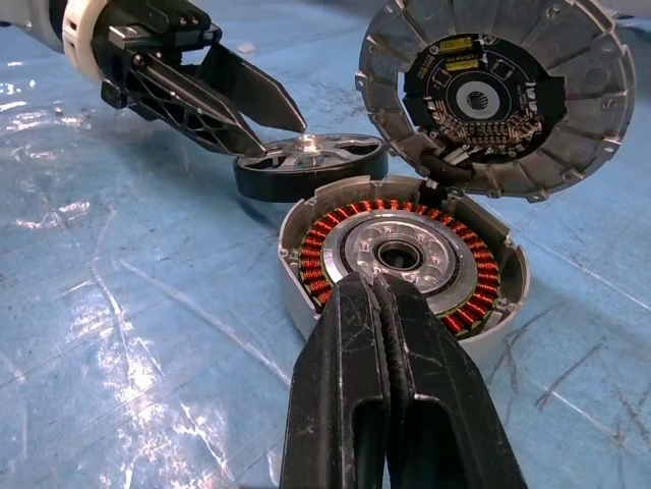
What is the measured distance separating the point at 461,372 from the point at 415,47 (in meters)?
0.116

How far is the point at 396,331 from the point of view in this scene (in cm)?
7.2

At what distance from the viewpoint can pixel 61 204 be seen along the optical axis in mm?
223

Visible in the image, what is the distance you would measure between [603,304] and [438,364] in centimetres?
15.5

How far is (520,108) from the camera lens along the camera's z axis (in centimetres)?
14.0

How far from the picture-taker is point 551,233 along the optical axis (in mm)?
215

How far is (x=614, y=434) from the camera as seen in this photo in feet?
0.453

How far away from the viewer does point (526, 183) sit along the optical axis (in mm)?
159

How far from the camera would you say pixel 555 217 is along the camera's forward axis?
0.738ft

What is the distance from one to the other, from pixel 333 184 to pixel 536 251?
0.360 feet

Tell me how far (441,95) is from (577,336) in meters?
0.113

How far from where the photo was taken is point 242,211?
0.727ft

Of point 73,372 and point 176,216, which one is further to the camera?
point 176,216

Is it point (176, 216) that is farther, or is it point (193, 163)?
point (193, 163)

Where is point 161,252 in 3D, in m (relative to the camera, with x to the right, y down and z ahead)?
(-0.080, 0.002, 0.197)

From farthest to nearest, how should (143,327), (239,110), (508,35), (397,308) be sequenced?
(239,110) → (143,327) → (508,35) → (397,308)

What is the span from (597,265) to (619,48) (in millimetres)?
120

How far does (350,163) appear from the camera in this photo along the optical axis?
0.187 m

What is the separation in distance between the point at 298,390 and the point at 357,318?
0.017m

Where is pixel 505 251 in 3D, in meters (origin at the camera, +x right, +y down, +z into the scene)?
(0.073, 0.002, 0.162)

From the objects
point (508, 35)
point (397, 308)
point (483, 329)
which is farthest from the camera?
point (483, 329)

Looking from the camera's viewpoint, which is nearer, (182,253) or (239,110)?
(182,253)

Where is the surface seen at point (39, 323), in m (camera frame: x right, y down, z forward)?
(-0.119, 0.032, 0.166)
